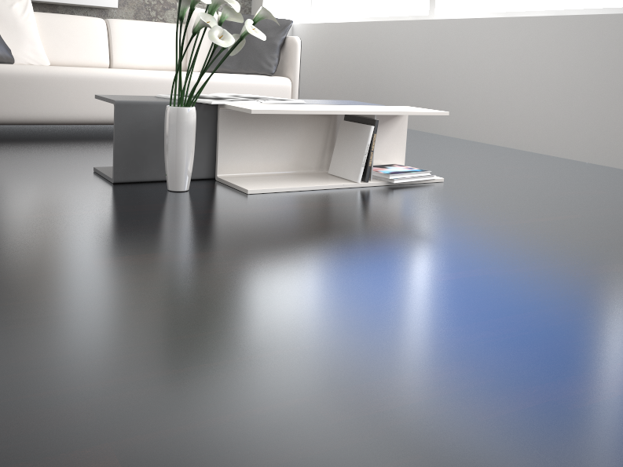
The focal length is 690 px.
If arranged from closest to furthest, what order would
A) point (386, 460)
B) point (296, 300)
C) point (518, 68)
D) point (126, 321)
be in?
1. point (386, 460)
2. point (126, 321)
3. point (296, 300)
4. point (518, 68)

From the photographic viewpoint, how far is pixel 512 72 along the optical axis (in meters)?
4.45

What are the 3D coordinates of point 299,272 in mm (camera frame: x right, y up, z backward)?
(-27, -92, -1687)

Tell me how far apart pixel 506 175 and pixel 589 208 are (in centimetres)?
74

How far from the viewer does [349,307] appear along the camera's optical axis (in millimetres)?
1475

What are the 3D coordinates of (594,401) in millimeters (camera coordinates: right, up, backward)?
(447, -264, -1115)

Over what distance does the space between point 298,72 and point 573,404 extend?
150 inches

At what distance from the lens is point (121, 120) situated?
8.49ft

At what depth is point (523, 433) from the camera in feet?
3.33

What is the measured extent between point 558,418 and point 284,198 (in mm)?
1606

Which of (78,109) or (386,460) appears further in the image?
(78,109)

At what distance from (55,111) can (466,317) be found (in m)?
3.12

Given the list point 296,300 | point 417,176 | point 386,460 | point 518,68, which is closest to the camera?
point 386,460

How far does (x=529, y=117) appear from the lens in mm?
4366

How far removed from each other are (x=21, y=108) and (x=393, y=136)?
2059 millimetres

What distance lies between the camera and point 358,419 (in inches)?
40.7

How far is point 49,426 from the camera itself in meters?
0.99

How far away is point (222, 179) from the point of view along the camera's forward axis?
9.04ft

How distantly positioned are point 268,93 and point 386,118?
156 cm

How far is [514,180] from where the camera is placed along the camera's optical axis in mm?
3226

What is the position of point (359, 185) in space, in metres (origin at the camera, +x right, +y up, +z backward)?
(0.20, 0.20, -2.83)

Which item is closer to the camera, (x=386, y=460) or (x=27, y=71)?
(x=386, y=460)

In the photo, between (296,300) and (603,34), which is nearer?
(296,300)
